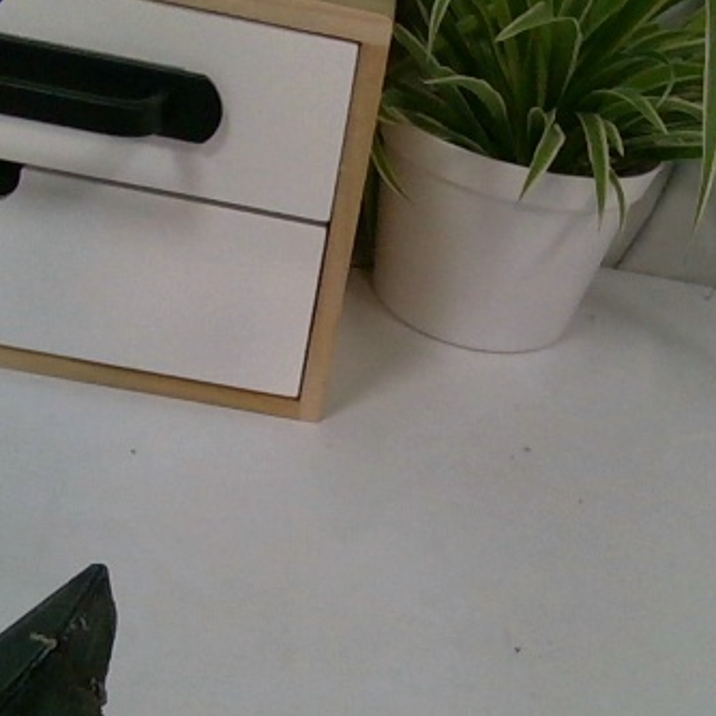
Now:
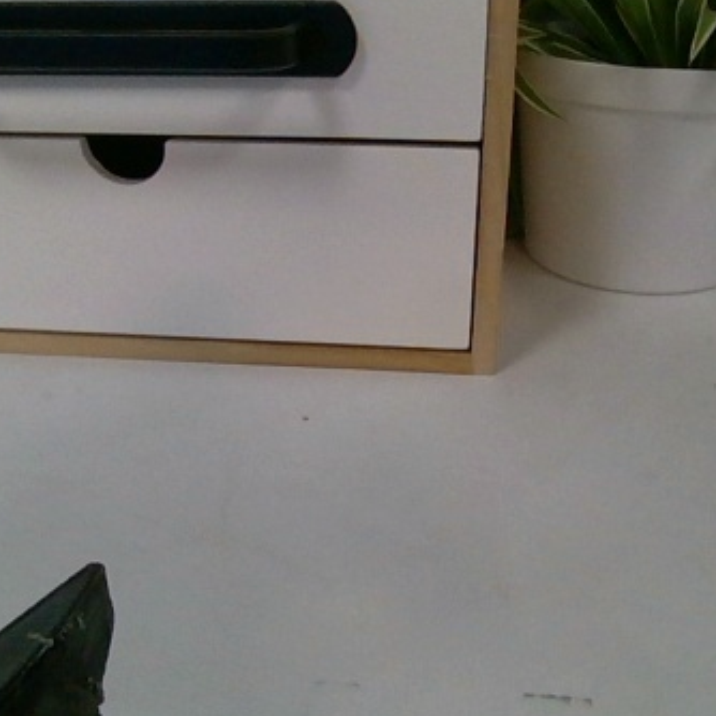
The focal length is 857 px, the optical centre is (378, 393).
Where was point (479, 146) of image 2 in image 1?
[326, 226]
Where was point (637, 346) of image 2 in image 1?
[454, 405]
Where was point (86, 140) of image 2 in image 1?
out of view
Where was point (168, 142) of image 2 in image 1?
[24, 170]
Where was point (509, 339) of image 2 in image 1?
[338, 386]
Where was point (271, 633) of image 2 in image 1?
hidden
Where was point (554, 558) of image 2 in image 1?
[338, 623]
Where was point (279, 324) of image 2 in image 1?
[119, 351]
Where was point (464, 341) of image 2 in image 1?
[293, 390]
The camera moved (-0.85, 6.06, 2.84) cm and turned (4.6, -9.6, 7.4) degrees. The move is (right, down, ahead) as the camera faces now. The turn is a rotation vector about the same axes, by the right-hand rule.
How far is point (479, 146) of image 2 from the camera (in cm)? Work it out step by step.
Match in image 1: (326, 226)
Lens distortion: small
Corrected for the turn = (326, 226) rotated by (-4.6, 9.6, -7.4) degrees = (453, 295)
Disparity in y = 295 - 146 = 149 px
Pixels from centre = 295 - 393 = -98 px
Depth = (focal length · move down - pixels from centre · move ahead) / disparity = (857 · 6.06 - (-98) · 2.84) / 149 = (5193.42 - (-278.32)) / 149 = 5471.74 / 149 = 36.7 cm
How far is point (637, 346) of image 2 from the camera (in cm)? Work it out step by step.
Match in image 1: (454, 405)
Lens distortion: small
Corrected for the turn = (454, 405) rotated by (-4.6, 9.6, -7.4) degrees = (608, 456)
Disparity in y = 456 - 346 = 110 px
Pixels from centre = 456 - 393 = 63 px
Depth = (focal length · move down - pixels from centre · move ahead) / disparity = (857 · 6.06 - 63 · 2.84) / 110 = (5193.42 - 178.92) / 110 = 5014.5 / 110 = 45.6 cm
